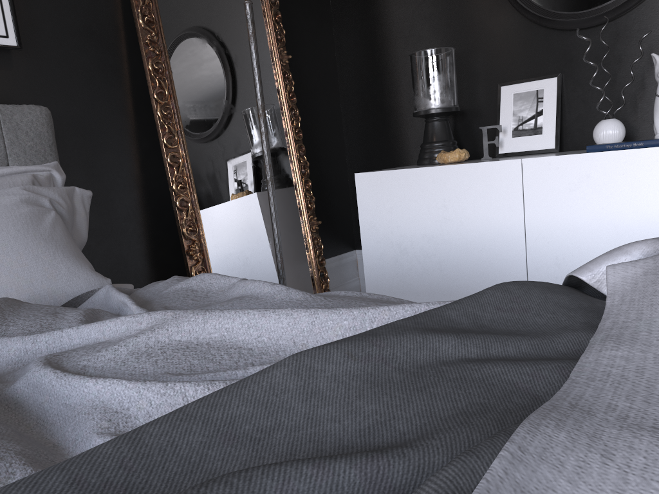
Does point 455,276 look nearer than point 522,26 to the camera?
Yes

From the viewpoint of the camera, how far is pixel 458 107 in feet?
10.5

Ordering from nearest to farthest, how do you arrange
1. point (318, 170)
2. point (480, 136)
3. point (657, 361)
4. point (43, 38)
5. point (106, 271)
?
point (657, 361) → point (43, 38) → point (106, 271) → point (480, 136) → point (318, 170)

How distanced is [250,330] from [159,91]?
2.01 meters

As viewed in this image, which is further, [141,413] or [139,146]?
[139,146]

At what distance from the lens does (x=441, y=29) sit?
334 centimetres

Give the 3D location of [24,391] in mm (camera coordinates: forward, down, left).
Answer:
(805, 188, 430)

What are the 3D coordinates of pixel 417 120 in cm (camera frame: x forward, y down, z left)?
(355, -86, -55)

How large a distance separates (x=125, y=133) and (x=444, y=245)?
162cm

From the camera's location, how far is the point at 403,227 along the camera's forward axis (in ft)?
9.84

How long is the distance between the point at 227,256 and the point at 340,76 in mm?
1643

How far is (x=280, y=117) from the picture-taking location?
3.28 m

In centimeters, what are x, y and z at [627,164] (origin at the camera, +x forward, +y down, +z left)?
(229, -38, -120)

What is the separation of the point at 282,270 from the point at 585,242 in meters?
1.31

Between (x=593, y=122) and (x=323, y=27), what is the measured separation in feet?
5.89

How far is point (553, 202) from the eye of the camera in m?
2.50

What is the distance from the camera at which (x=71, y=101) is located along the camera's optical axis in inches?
95.7

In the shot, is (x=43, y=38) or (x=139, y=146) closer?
(x=43, y=38)

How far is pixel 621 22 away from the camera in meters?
2.77

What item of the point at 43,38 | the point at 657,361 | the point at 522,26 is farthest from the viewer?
the point at 522,26

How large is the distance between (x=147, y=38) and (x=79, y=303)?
150 cm

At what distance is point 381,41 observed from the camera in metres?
3.60

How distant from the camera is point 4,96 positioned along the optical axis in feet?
7.30
